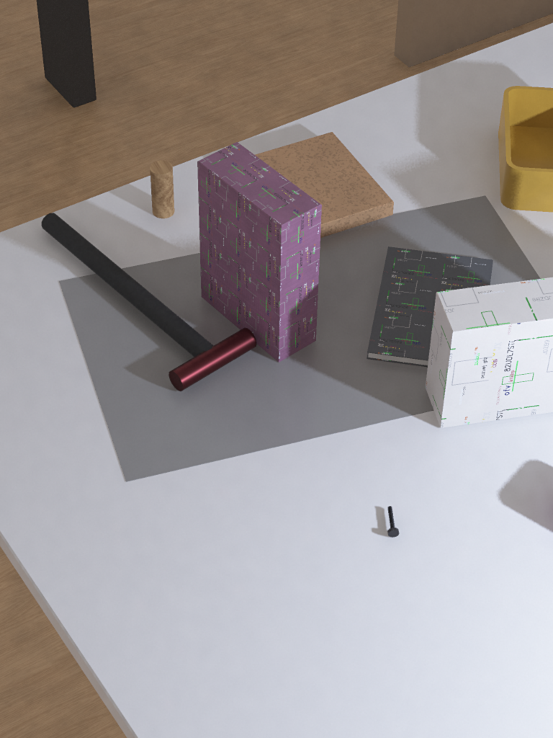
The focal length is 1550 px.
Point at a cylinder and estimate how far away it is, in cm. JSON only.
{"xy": [162, 189], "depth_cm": 195.6}
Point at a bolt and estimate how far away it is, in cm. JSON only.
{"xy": [392, 530], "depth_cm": 161.8}
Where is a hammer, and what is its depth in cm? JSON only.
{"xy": [155, 310], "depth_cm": 183.2}
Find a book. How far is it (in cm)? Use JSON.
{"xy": [416, 300], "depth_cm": 186.9}
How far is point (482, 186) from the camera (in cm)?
204.6
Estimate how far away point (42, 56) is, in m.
3.368
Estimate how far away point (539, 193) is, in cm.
198.9
